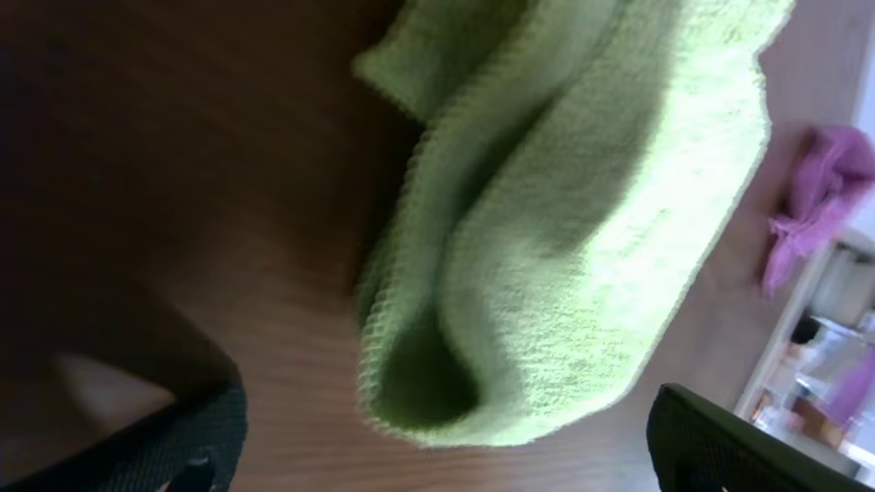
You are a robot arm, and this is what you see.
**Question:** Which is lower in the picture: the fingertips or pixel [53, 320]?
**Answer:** The fingertips.

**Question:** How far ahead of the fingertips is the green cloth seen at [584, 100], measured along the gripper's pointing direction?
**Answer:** About 2.3 centimeters.

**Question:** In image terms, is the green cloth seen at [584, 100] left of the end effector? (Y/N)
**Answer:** N

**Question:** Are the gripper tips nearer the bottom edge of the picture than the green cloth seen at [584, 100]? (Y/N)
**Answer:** Y.

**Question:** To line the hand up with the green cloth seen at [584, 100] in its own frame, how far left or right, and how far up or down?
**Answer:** Right by 3.0 centimeters / up by 5.9 centimeters.

